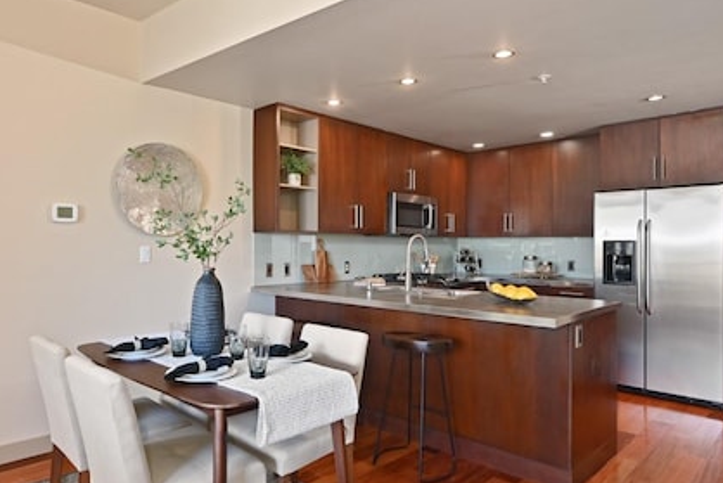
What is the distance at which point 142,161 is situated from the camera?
339cm

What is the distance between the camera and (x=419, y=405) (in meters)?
3.34

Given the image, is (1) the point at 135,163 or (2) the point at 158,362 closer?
(2) the point at 158,362

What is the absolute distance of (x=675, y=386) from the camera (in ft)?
14.6

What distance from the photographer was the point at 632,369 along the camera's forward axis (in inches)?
183

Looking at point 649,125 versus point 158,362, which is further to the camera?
point 649,125

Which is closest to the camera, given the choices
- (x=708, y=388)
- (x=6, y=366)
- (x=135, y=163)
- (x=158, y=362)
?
(x=158, y=362)

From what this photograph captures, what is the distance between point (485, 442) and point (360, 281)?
2121 millimetres

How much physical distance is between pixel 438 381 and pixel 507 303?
25.1 inches

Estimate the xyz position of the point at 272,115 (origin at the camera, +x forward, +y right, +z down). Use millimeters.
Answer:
(4013, -710, -984)

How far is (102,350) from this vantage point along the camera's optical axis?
7.63 ft

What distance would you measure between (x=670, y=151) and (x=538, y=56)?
2086 mm

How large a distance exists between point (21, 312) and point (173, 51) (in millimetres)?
1820

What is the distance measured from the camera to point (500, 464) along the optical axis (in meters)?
3.02

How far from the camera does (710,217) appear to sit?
4.32m

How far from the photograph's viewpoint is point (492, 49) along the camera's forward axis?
302 cm

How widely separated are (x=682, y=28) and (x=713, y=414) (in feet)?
9.47

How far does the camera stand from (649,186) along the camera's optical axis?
4.65 metres

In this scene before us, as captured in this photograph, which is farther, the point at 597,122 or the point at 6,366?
the point at 597,122

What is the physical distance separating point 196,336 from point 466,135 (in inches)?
151

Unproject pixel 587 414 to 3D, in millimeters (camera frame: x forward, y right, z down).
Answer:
(2962, 1199, 937)

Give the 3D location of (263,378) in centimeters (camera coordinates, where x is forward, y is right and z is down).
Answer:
(193, -38, 52)

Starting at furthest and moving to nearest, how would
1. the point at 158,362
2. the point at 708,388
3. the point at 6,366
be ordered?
the point at 708,388 > the point at 6,366 > the point at 158,362
